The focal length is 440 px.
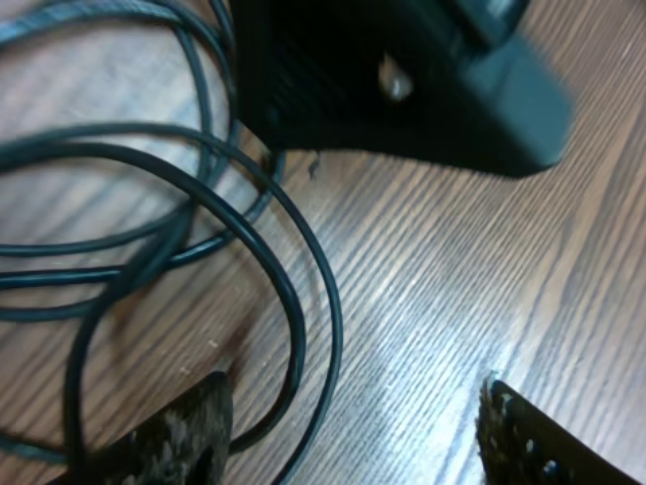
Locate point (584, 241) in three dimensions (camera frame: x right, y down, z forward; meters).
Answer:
(0.123, 0.000, 0.194)

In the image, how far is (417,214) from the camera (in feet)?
0.576

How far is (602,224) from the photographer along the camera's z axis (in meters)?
0.196

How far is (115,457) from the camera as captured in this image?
0.204 ft

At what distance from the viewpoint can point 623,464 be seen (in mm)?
199

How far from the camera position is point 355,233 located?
170 mm

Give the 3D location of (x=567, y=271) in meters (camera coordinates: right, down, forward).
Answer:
(0.113, 0.013, 0.192)

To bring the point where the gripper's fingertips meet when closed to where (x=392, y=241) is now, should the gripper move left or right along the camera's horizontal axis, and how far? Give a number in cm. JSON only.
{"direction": "right", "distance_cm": 2.0}

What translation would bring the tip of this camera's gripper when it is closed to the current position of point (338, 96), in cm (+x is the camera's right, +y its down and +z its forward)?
(-0.4, -6.3, -0.8)

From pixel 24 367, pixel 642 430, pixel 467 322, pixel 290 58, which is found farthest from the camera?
pixel 642 430

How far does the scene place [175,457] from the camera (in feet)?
0.230

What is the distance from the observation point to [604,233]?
0.197m

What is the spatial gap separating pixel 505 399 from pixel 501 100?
0.054 meters

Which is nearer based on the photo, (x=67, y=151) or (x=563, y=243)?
(x=67, y=151)

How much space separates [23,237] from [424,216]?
140mm

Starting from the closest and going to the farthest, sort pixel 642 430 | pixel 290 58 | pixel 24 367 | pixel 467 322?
pixel 290 58 → pixel 24 367 → pixel 467 322 → pixel 642 430

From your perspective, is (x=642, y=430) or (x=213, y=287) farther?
(x=642, y=430)

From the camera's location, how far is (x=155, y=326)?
0.507 feet

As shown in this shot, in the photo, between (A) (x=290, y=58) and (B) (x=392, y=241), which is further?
(B) (x=392, y=241)

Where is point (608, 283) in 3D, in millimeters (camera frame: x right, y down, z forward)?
(137, 20, 197)

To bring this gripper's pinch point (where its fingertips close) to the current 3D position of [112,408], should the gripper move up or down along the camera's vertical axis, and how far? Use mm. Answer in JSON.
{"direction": "down", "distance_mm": 22}

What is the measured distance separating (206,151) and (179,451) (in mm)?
109

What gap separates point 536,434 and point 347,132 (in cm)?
6.6

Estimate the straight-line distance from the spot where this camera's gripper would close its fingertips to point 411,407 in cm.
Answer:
9.1

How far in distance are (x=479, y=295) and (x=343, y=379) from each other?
67mm

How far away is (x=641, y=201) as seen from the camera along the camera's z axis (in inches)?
7.94

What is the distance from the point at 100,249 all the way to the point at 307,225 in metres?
0.070
